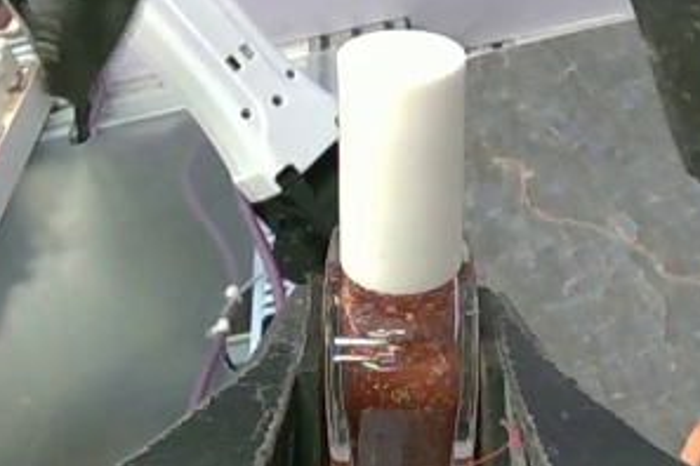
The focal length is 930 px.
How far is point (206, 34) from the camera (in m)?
0.466
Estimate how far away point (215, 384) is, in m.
0.591
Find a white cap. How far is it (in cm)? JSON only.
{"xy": [397, 76], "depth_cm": 10.3}
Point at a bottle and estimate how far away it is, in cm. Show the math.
Location: (397, 283)
Edges: (325, 280), (473, 276)
Span in the image = √((473 − 325)² + (280 − 276)²) = 148 px
Physical span ≈ 2.0 cm
Depth = focal length × physical span / span in the image = 930 × 2.0 / 148 = 12.6 cm
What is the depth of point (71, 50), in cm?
9.6
